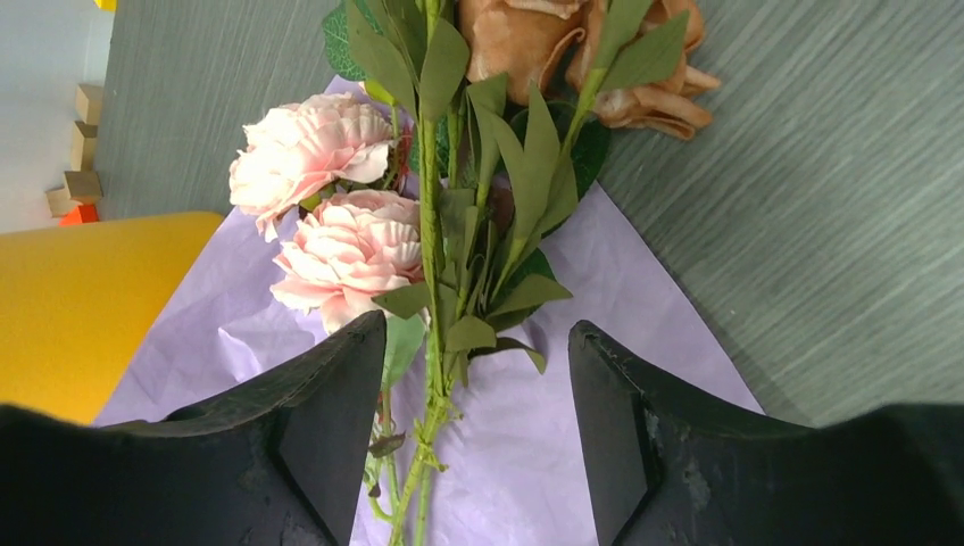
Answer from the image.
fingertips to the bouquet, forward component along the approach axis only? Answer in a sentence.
That'd be 1.9 in.
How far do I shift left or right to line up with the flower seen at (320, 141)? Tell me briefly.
2.5 in to the left, more or less.
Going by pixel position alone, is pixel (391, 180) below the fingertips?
No.
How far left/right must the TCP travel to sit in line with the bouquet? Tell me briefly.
Estimate: 0.6 in to the left.
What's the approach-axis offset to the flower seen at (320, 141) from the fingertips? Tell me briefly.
Around 3.3 in to go.
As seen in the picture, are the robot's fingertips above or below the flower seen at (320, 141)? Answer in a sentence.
In the picture, the robot's fingertips are below the flower seen at (320, 141).
